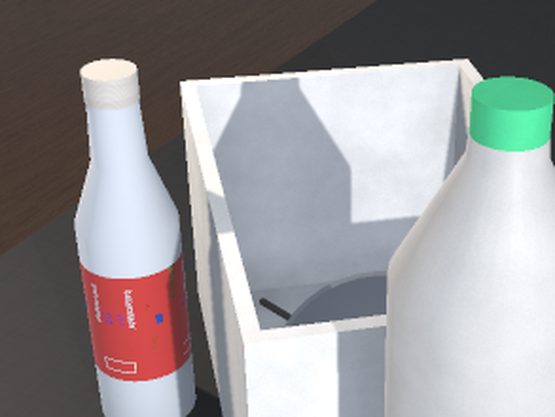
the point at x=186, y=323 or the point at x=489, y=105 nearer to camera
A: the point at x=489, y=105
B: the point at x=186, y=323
A
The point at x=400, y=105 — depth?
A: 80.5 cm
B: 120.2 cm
A
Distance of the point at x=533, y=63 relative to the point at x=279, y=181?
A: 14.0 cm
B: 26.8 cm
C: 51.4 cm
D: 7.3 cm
C
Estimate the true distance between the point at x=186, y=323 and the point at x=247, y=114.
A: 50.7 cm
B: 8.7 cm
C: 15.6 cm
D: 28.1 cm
C
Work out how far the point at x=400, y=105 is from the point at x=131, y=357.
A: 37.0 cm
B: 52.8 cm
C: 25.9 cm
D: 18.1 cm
C
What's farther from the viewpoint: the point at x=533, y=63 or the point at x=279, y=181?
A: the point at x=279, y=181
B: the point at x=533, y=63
B
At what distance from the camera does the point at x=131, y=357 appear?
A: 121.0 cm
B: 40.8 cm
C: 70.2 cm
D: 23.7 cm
C
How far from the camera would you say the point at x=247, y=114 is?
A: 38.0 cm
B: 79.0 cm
B
